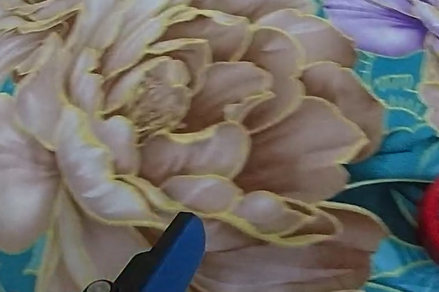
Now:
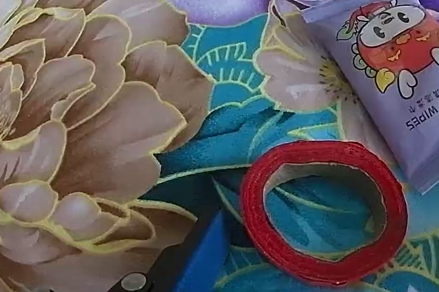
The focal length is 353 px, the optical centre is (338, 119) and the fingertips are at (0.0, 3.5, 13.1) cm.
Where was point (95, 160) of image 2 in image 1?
[279, 163]
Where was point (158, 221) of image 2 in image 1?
[345, 220]
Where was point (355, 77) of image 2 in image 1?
out of view
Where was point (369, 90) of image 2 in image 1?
out of view
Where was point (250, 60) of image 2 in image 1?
[415, 92]
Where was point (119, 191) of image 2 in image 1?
[306, 193]
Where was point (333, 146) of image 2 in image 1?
out of view
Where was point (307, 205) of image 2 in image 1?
out of view
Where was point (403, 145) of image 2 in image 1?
out of view
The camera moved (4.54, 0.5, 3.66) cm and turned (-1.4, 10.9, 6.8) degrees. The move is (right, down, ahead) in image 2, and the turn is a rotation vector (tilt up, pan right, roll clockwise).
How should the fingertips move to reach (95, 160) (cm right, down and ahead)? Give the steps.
Same point in image 1: (279, 163)
Lens distortion: too large to triangulate
Depth ≈ 12.0 cm
Right of the camera ≈ -10.1 cm
Down from the camera ≈ 1.7 cm
Offset = (right, down, depth) − fingertips = (-10.1, 1.7, 12.0) − (0.0, 3.5, 13.1) = (-10.1, -1.8, -1.1) cm
Between the fingers? no
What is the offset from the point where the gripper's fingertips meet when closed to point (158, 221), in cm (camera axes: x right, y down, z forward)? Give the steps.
Same point in image 1: (345, 220)
Lens distortion: too large to triangulate
Depth ≈ 11.3 cm
Right of the camera ≈ -6.6 cm
Down from the camera ≈ 3.7 cm
Offset = (right, down, depth) − fingertips = (-6.6, 3.7, 11.3) − (0.0, 3.5, 13.1) = (-6.6, 0.2, -1.8) cm
Between the fingers? no
